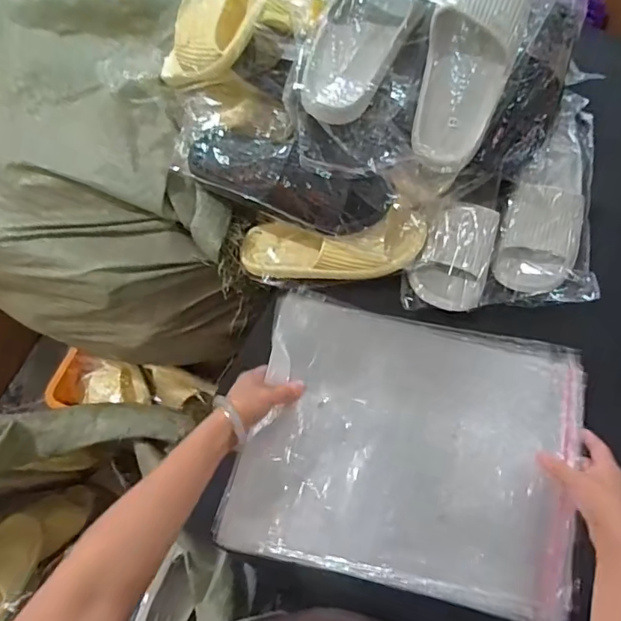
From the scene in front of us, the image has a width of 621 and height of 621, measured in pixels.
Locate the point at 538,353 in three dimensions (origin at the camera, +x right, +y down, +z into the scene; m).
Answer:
(0.288, 0.054, 0.593)

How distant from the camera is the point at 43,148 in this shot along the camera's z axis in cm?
70.6

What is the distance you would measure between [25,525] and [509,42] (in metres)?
1.208

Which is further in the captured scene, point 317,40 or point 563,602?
point 317,40

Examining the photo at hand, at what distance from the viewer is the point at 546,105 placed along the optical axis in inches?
24.25

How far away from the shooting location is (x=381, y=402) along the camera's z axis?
1.937ft

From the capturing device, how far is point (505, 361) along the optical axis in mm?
593

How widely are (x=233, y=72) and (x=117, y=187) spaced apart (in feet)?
0.726

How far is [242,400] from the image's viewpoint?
0.552 m

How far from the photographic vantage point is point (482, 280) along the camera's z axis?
65.2 centimetres

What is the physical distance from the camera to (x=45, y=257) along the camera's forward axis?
690 mm

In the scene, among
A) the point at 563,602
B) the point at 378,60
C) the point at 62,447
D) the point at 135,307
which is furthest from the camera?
the point at 62,447

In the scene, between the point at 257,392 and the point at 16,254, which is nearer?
the point at 257,392

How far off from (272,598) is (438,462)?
1.476ft

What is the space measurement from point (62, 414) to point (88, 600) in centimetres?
60.7

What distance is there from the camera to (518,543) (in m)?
0.522

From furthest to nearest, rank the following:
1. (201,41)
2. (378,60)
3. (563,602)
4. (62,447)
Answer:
(62,447), (201,41), (378,60), (563,602)

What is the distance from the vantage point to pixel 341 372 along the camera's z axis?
607 millimetres

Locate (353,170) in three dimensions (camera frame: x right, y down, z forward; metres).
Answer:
(0.053, -0.167, 0.588)

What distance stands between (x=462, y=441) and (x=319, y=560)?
214 millimetres

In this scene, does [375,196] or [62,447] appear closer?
[375,196]

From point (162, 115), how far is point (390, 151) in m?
0.372

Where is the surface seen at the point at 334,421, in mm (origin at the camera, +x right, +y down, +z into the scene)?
(30, 136, 590)
